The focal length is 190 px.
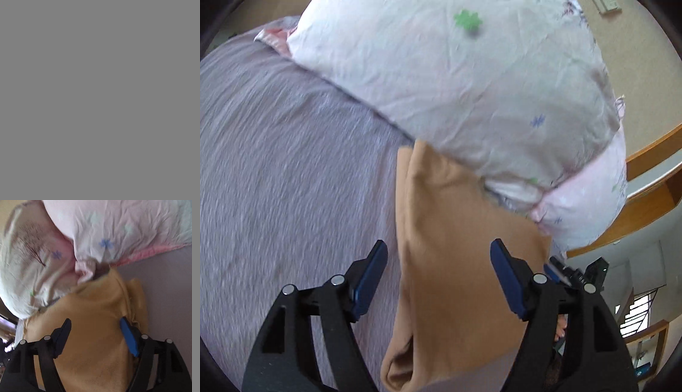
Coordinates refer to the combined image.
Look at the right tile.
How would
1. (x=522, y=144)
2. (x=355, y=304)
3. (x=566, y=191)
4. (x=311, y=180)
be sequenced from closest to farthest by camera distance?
(x=355, y=304) → (x=311, y=180) → (x=522, y=144) → (x=566, y=191)

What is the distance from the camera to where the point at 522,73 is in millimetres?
163

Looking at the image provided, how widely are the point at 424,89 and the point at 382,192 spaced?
0.382ft

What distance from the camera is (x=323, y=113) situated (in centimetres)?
15.8

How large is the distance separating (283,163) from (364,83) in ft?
0.40

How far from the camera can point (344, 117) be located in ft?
0.57

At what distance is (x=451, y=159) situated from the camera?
0.820 ft

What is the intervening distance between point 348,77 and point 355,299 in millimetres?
216

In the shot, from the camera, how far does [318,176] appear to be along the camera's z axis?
0.14 metres

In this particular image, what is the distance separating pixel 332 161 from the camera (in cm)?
15.2

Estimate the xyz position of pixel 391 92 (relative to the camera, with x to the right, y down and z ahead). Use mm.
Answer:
(-54, -116, 176)

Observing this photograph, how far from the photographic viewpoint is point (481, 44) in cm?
13.8

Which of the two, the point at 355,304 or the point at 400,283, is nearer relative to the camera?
the point at 355,304

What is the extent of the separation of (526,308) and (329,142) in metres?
0.20

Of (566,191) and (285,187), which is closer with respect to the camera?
(285,187)

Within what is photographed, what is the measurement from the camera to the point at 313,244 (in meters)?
0.12

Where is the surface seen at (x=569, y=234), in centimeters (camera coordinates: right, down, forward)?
(43.9, 12.2, 51.3)
